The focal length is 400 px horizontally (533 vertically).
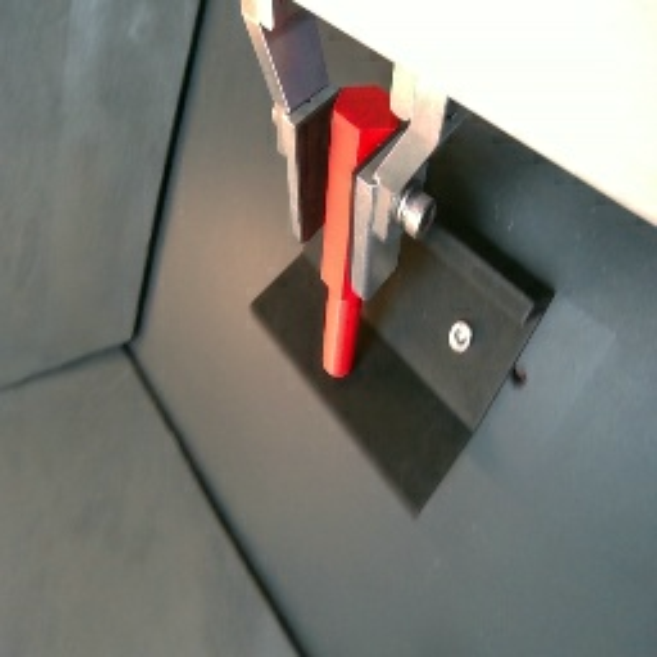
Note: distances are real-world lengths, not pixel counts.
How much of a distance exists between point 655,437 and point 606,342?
0.031 meters

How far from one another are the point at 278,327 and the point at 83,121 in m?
0.213

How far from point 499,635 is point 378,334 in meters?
0.123

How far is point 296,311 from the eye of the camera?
0.219 m

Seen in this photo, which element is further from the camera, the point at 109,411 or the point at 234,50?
the point at 109,411

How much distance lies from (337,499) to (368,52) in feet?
0.626

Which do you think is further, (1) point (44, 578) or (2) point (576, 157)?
(1) point (44, 578)

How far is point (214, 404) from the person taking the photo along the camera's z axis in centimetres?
31.2

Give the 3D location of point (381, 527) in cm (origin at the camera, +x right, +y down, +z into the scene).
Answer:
(3.4, 8.5, 22.7)

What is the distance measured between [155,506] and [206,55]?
0.858 ft

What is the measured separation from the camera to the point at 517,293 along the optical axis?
13.0 cm

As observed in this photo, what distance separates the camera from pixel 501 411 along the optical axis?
182 millimetres

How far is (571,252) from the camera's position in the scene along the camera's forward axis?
161 millimetres

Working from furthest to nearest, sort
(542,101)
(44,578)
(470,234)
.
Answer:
(44,578) → (470,234) → (542,101)

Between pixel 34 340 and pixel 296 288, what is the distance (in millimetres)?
289

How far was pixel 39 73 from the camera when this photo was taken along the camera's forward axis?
0.287m

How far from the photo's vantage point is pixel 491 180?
17.7cm

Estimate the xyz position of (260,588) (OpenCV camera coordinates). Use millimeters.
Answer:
(-44, 142, 289)

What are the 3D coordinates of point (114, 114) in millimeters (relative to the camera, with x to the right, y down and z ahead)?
(-155, -121, 298)

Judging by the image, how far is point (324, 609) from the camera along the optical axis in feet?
0.850

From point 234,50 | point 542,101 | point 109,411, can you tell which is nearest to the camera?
point 542,101

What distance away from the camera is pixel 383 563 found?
0.750ft

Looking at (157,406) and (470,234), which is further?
(157,406)
